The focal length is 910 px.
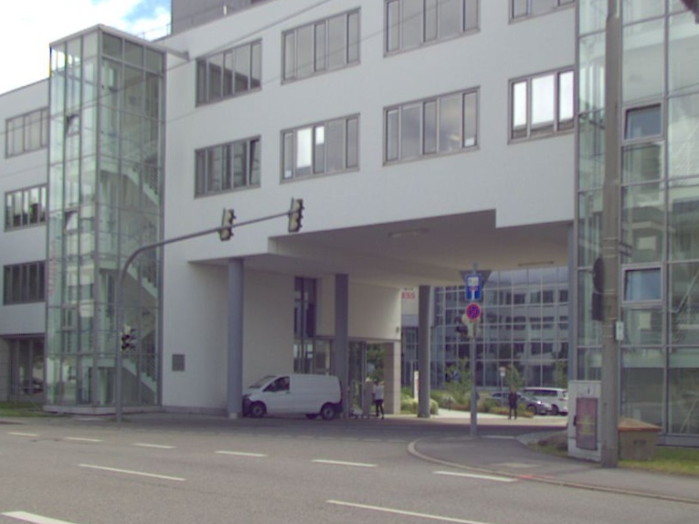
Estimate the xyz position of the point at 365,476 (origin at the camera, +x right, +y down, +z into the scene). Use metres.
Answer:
(0.20, 2.72, 11.65)

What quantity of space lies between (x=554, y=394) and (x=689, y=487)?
54.4 m

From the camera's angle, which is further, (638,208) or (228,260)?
(228,260)

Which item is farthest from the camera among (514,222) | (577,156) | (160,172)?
(160,172)

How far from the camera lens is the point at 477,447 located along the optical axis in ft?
52.1

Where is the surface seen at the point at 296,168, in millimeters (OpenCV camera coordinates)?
(-2061, -3502, 35909)

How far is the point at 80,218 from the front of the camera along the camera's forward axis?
3503cm

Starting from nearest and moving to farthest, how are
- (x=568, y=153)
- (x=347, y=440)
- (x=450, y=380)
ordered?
1. (x=347, y=440)
2. (x=568, y=153)
3. (x=450, y=380)

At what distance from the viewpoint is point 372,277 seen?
45.9m

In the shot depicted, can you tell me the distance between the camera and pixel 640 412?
16.3m

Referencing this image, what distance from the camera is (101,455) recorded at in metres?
14.6

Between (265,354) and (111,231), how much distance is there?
845 cm

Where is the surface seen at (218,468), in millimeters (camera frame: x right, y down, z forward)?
(-1858, 2863, 12760)

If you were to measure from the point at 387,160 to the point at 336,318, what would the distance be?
11.8 metres

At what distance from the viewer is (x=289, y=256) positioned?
37.9 m

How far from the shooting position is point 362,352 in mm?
46569

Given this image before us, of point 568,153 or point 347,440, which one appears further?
point 568,153

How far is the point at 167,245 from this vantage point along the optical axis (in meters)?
36.7

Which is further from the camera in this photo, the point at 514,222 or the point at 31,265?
the point at 31,265

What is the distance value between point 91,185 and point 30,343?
29.0 feet

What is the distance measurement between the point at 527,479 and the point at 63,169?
92.6ft

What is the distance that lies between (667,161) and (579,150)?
20.0ft

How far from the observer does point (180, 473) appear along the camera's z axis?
11.9 metres
